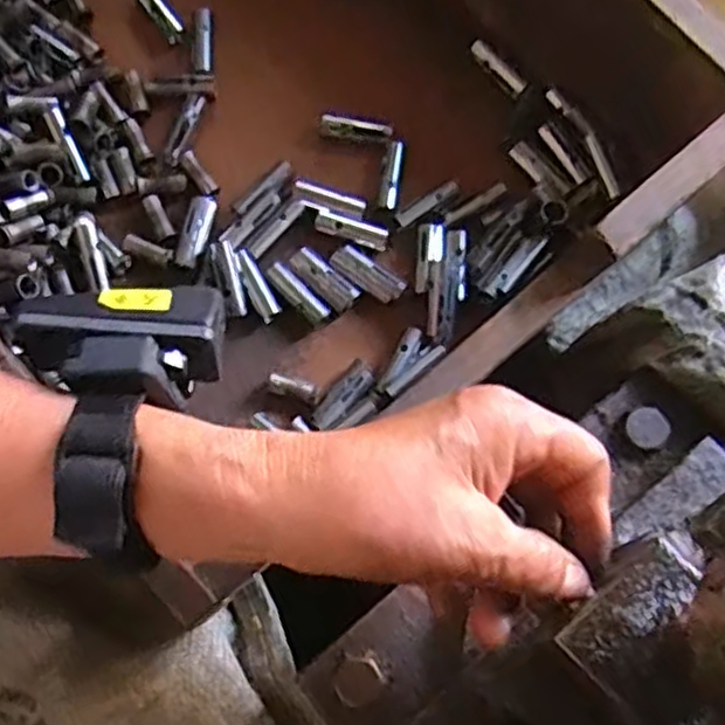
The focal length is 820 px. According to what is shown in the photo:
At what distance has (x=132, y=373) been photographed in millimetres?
266

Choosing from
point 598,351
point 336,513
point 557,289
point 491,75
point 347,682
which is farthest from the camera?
point 491,75

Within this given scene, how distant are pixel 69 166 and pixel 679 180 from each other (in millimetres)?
283

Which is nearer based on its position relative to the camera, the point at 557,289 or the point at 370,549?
the point at 370,549

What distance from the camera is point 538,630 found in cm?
31.4

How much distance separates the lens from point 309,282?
0.41 m

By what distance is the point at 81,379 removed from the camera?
26.9 centimetres

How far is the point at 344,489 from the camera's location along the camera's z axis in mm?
245

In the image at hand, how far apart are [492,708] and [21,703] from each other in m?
0.20

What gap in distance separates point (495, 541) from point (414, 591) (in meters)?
0.10

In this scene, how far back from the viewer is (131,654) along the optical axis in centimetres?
36.4

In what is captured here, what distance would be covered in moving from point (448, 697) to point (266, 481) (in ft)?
0.42

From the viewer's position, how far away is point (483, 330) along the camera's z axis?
36.0cm

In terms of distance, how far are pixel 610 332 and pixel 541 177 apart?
87 millimetres

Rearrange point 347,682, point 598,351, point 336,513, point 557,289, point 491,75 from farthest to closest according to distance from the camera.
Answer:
point 491,75 > point 598,351 > point 557,289 > point 347,682 > point 336,513

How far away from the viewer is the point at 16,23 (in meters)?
0.42

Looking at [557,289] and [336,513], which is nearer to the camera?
[336,513]

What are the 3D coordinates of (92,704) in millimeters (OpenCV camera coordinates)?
(-118, 149, 342)

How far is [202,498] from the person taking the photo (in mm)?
249

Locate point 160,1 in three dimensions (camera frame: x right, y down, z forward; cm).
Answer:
(-10.8, -19.3, 44.4)

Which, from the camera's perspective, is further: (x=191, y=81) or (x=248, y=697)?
(x=191, y=81)

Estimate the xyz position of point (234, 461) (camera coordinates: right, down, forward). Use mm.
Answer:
(-40, 31, 253)

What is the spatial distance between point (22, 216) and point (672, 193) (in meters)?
0.29
